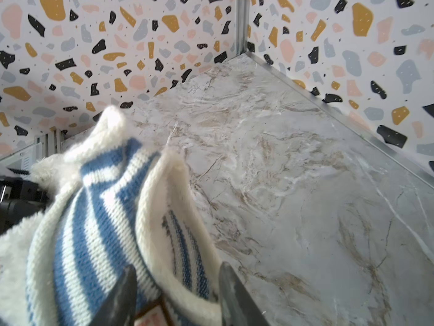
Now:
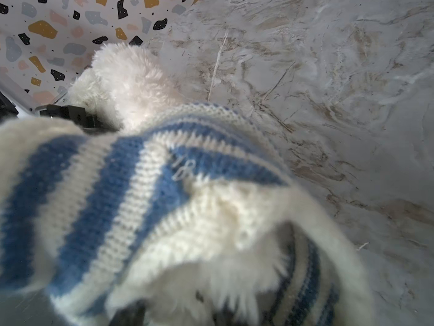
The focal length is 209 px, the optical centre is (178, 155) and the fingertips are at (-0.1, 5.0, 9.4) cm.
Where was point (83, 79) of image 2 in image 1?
[48, 161]
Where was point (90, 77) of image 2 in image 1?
[54, 161]
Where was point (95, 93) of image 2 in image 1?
[53, 174]
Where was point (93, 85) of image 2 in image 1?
[54, 168]
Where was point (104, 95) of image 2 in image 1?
[57, 179]
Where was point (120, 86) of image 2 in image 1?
[68, 176]
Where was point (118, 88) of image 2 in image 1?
[66, 177]
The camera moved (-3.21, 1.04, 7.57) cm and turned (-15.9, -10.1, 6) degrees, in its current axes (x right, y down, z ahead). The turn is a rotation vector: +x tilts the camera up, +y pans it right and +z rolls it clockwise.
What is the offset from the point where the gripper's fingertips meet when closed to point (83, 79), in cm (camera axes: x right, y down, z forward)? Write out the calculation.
In image 1: (48, 161)
Lens distortion: small, but non-square pixels can throw off triangulation
Depth: about 22.5 cm
Right of the camera: about -10.3 cm
Down from the camera: about -7.6 cm
From the fingertips = (right, down, depth) - fingertips = (-10.3, -7.6, 22.5) - (-0.1, 5.0, 9.4) = (-10.2, -12.6, 13.1) cm
Between the fingers? no
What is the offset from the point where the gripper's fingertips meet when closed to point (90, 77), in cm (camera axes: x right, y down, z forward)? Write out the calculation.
In image 1: (54, 161)
Lens distortion: small, but non-square pixels can throw off triangulation
Depth: about 21.7 cm
Right of the camera: about -9.1 cm
Down from the camera: about -7.6 cm
From the fingertips = (right, down, depth) - fingertips = (-9.1, -7.6, 21.7) - (-0.1, 5.0, 9.4) = (-9.0, -12.6, 12.3) cm
Between the fingers? no
